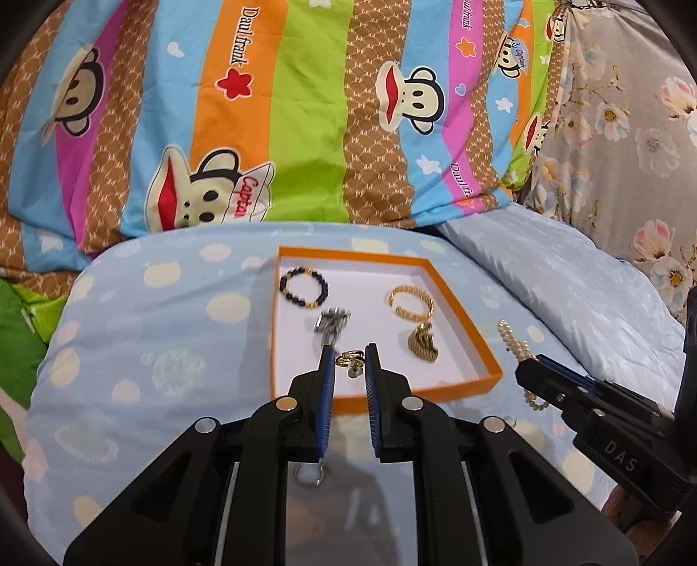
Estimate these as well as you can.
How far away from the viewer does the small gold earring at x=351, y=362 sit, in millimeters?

129 mm.

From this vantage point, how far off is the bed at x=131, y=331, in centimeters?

19.6 cm.

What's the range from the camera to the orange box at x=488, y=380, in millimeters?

208 mm.

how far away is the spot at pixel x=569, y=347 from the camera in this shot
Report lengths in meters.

0.300 m.

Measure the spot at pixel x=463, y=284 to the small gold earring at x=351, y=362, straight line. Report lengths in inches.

12.7 in.

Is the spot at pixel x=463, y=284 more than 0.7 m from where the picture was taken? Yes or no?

No.

